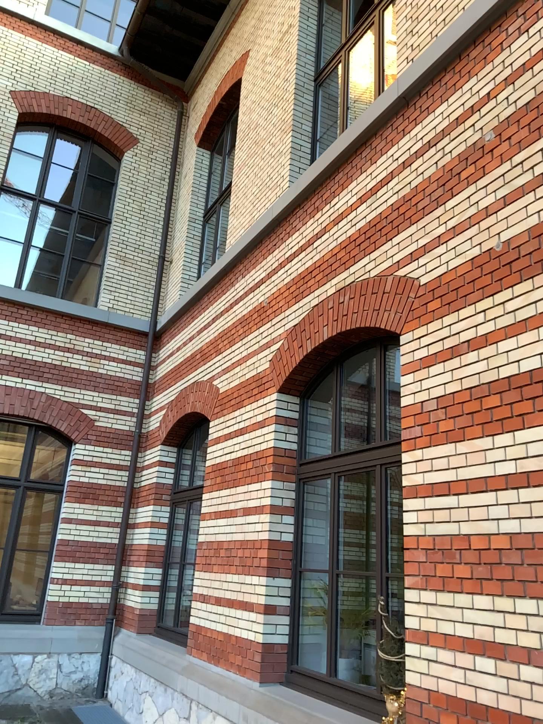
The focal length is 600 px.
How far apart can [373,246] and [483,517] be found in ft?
7.42

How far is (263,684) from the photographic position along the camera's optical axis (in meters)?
4.75

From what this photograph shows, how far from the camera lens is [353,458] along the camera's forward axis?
4555 mm

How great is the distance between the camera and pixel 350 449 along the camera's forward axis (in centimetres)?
459

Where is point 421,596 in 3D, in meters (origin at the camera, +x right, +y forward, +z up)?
(0.83, 3.29, -1.33)

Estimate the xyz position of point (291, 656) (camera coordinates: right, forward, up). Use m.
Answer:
(0.16, 4.59, -2.31)

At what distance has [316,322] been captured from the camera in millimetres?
4922

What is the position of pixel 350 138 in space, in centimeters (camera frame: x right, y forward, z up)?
(64, 481, 173)

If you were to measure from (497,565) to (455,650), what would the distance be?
19.7 inches

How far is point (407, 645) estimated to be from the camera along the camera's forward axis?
130 inches

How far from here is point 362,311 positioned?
448 cm

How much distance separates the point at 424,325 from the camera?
378cm

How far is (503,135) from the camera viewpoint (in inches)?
138

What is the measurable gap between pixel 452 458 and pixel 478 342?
0.66 metres

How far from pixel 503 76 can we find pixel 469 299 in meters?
1.38

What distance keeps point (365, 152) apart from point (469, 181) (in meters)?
1.40

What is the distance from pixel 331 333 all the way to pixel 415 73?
78.8 inches

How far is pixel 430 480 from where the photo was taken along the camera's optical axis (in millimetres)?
3436
